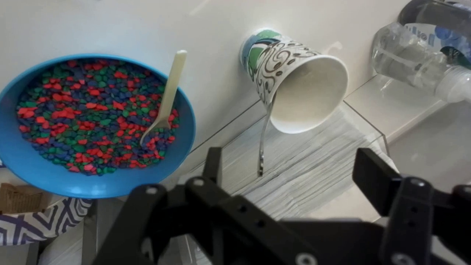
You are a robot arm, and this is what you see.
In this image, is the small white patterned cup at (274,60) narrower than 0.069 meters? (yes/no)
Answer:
no
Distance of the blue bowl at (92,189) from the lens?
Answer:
30.6 centimeters
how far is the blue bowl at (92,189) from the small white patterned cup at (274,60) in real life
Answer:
24.4 centimeters
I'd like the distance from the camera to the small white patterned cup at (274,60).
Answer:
25.9 centimeters
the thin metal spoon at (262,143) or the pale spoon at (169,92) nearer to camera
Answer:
the pale spoon
